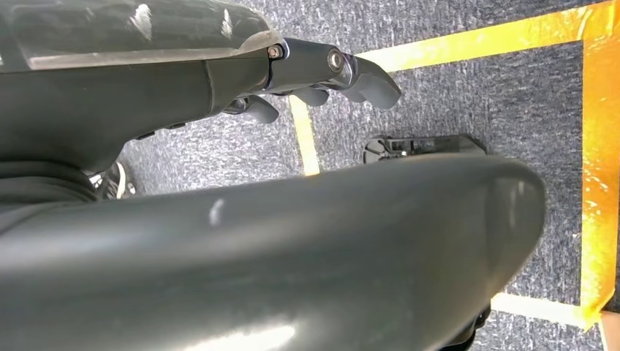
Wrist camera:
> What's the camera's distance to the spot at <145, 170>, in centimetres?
114.5 centimetres
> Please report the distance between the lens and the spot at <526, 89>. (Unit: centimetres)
44.0 centimetres
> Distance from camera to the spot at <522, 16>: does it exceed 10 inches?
yes
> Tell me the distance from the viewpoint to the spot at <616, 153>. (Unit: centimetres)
41.9 centimetres
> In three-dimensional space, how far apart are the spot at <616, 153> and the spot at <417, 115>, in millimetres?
268 millimetres
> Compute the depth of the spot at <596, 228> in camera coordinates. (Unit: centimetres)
47.3 centimetres
